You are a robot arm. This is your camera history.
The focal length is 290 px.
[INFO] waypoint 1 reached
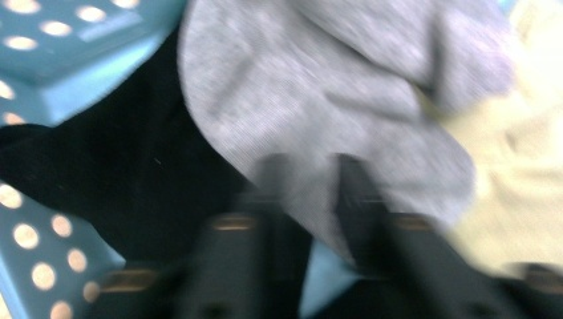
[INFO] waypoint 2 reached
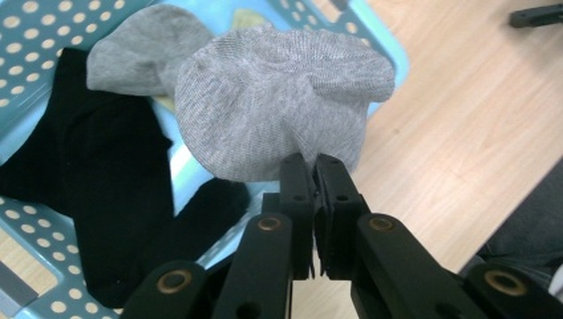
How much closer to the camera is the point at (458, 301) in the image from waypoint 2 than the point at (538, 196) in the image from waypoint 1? 0.085 metres.
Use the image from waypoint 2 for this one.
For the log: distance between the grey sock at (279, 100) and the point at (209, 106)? Roughly 0.028 metres.
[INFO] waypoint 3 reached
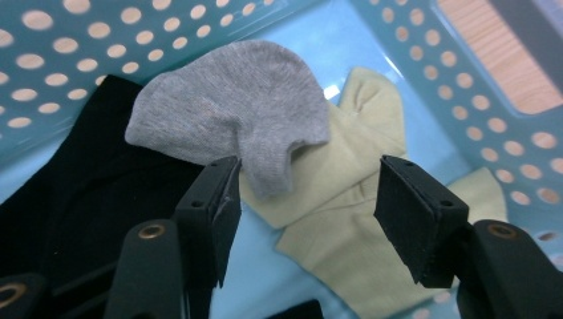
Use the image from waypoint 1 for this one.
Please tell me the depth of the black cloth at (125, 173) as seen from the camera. Roughly 0.122 metres.
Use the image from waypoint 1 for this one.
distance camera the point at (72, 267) Roughly 0.113 metres.
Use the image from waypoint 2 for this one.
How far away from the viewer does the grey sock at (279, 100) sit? Roughly 0.109 metres.
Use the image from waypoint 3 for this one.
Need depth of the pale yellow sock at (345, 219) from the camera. Roughly 0.170 metres.
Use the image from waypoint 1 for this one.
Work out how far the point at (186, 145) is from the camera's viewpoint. Roughly 0.125 metres.
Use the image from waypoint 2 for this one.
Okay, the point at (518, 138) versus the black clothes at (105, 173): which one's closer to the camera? The black clothes at (105, 173).
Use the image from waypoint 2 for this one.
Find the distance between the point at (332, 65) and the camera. Roughly 0.113 metres.
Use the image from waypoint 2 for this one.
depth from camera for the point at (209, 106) Roughly 0.112 metres.
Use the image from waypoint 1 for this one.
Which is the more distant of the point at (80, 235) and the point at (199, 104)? The point at (80, 235).
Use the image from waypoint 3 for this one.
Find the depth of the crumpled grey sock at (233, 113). Roughly 0.145 metres.
